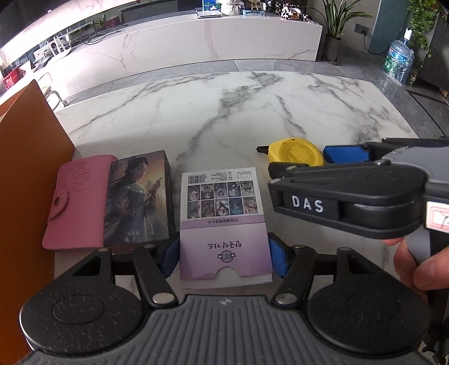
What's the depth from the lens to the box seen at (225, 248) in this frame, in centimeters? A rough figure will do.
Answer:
Approximately 13 centimeters.
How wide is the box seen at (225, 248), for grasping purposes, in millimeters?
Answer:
Approximately 58 millimeters.
